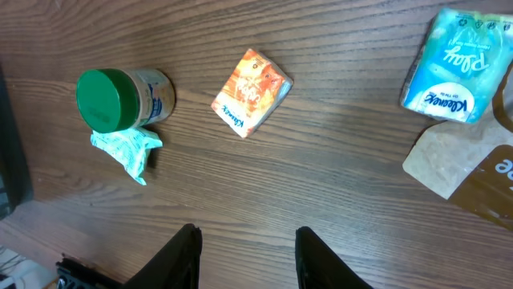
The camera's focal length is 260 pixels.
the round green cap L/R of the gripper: left
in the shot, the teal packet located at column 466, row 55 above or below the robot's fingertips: above
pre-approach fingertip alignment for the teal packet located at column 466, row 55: right 140 millimetres, up 53 millimetres
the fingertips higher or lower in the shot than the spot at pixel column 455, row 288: higher
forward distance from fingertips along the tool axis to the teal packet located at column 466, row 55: 109 millimetres
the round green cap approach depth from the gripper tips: 180 millimetres
